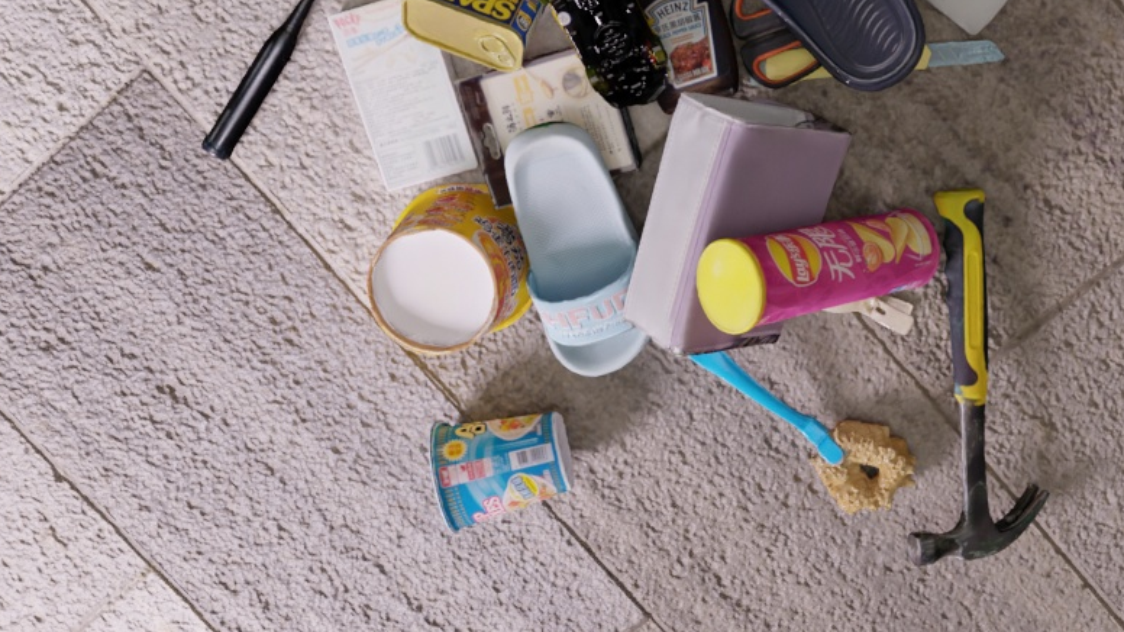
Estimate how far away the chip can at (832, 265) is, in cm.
105.1
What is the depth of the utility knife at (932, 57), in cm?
110.2
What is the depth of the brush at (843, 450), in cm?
115.5
